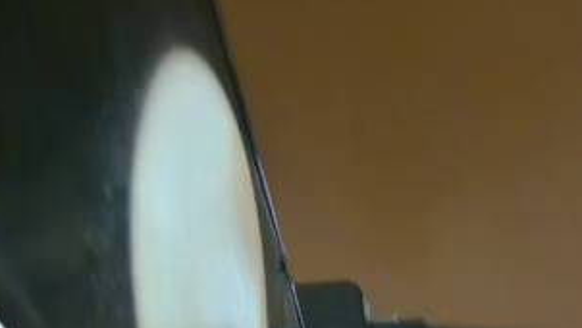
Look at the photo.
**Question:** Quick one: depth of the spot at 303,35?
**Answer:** 77.6 centimeters

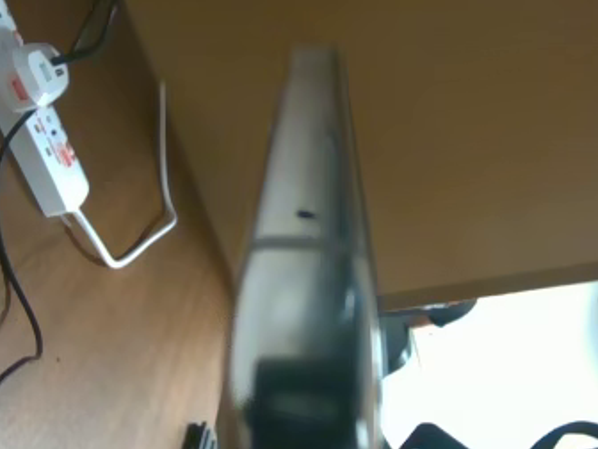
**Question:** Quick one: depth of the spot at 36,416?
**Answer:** 47.6 centimeters

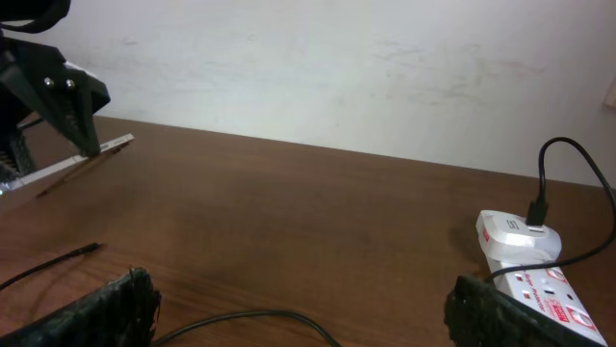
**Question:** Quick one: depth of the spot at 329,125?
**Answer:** 62.3 centimeters

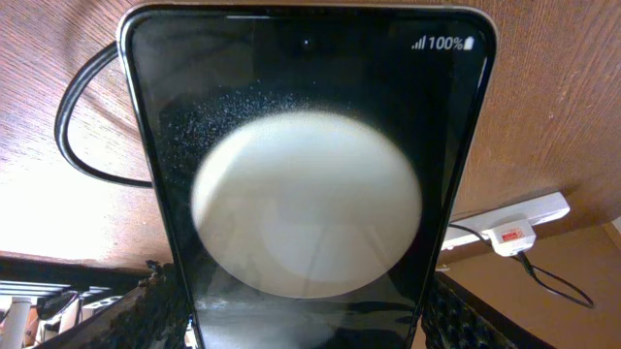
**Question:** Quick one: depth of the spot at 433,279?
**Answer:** 8.6 centimeters

